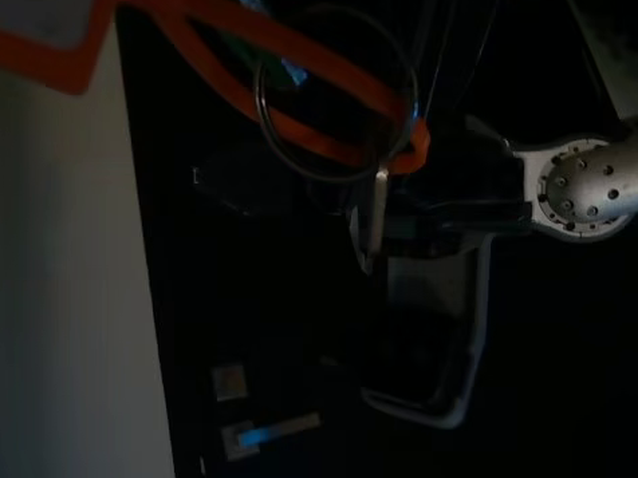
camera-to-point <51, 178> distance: 943 millimetres.
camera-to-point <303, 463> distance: 833 millimetres.
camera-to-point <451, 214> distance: 215 millimetres.
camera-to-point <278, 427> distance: 846 millimetres.
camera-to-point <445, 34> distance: 150 millimetres.
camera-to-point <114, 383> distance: 840 millimetres.
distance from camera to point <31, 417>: 800 millimetres.
